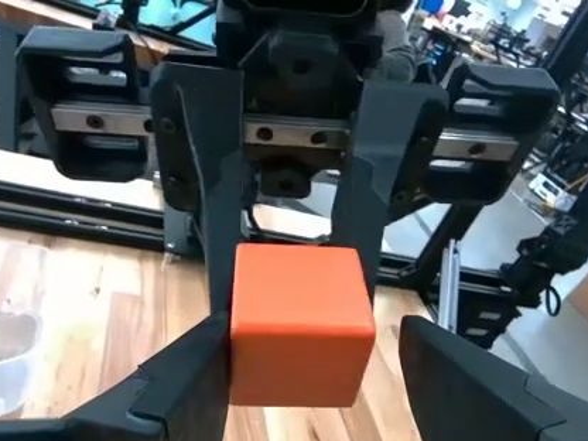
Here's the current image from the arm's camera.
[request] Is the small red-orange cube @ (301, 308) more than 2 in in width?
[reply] no
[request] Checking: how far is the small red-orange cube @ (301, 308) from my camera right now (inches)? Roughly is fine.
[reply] 4 in
